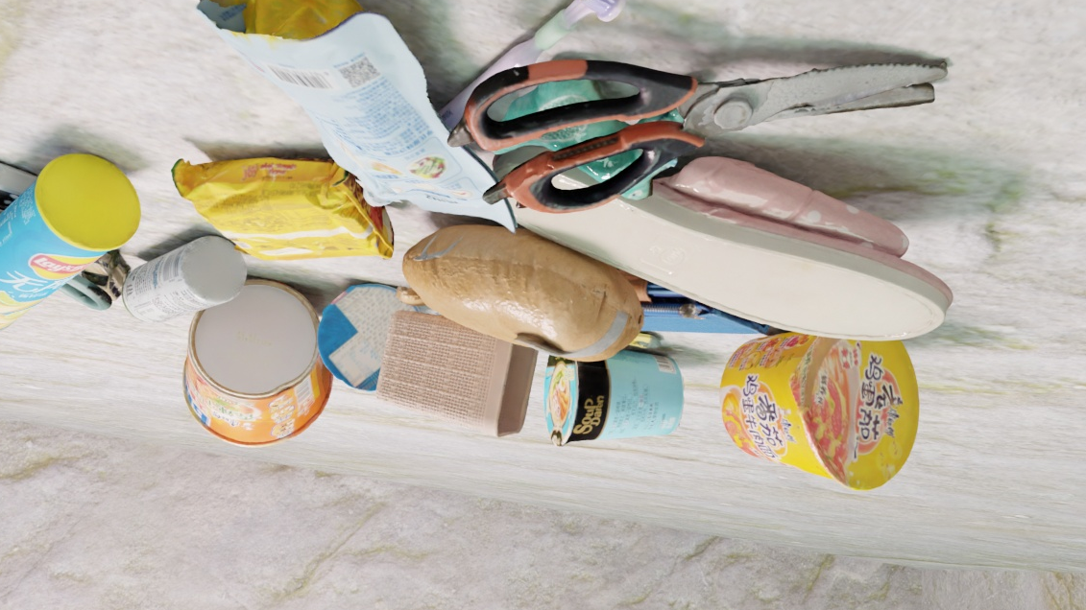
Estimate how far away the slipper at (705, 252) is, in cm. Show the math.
Edge pixels: (517, 208), (934, 330)
True size across the line of sight ≈ 25.7 cm
Size in pixels = sqrt((934 - 517)^2 + (330 - 208)^2) = 434 px
Focal length ≈ 880 px
Distance = focal length * true size / size in pixels = 880 * 25.7 / 434 = 52.1 cm
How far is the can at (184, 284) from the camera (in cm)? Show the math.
Edge pixels: (127, 309), (242, 255)
True size across the line of sight ≈ 11.3 cm
Size in pixels = sqrt((242 - 127)^2 + (309 - 255)^2) = 127 px
Distance = focal length * true size / size in pixels = 880 * 11.3 / 127 = 78.3 cm
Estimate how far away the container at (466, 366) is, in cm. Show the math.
Edge pixels: (384, 349), (529, 396)
True size across the line of sight ≈ 12.8 cm
Size in pixels = sqrt((529 - 384)^2 + (396 - 349)^2) = 152 px
Distance = focal length * true size / size in pixels = 880 * 12.8 / 152 = 74.1 cm
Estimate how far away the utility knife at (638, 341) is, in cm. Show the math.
Edge pixels: (419, 312), (663, 339)
True size across the line of sight ≈ 23.3 cm
Size in pixels = sqrt((663 - 419)^2 + (339 - 312)^2) = 245 px
Distance = focal length * true size / size in pixels = 880 * 23.3 / 245 = 83.7 cm
